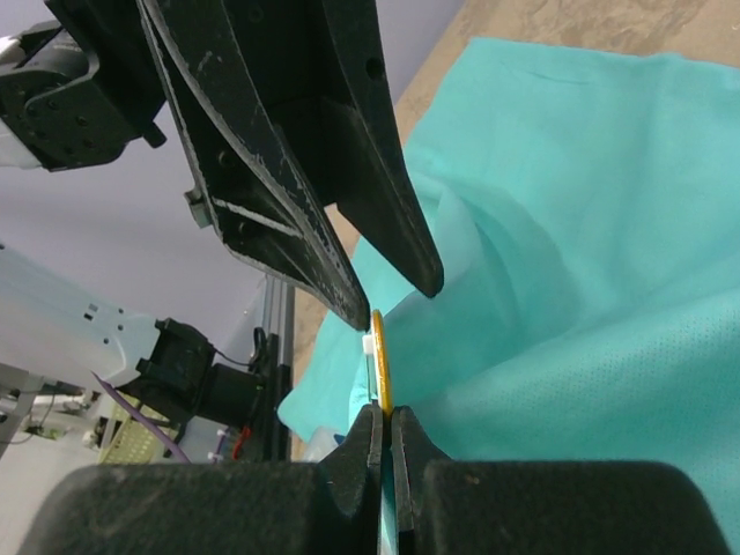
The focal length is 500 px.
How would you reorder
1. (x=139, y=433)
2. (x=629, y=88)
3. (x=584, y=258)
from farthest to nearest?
(x=139, y=433) → (x=629, y=88) → (x=584, y=258)

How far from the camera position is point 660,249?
0.216 metres

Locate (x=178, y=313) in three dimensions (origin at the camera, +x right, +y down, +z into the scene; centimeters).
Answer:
(-32.1, 6.2, 85.9)

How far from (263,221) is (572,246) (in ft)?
0.548

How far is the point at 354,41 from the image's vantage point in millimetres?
173

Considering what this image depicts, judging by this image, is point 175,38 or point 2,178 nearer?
point 175,38

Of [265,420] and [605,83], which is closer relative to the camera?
[605,83]

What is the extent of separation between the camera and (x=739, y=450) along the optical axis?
166 millimetres

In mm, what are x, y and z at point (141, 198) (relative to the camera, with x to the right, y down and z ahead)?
(-330, -115, 745)

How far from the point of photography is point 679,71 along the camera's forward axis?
25.0cm

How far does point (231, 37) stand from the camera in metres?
0.156

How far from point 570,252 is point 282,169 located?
0.172 m

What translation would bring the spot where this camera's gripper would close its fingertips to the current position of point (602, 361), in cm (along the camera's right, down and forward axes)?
(9.0, -0.4, 5.4)

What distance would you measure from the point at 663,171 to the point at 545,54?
7.34 inches

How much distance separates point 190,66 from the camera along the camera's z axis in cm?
15.3

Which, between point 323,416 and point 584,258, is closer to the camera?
point 584,258

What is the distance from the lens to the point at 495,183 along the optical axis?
1.182 ft

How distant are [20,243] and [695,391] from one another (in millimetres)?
864

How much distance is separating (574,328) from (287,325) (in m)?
0.479

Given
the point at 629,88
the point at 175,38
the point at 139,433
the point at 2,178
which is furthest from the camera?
the point at 139,433

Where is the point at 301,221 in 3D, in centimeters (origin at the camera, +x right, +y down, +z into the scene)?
(-2.2, -1.8, 16.5)

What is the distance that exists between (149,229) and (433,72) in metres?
0.475

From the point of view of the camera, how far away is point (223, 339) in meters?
0.899

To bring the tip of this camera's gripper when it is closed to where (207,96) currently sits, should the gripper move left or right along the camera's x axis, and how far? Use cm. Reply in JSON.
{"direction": "left", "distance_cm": 5.4}

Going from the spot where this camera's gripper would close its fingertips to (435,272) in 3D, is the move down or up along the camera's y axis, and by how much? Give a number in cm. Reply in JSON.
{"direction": "up", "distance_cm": 4.0}

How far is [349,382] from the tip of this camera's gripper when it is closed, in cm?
28.9

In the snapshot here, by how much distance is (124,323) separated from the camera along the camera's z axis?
19.75 inches
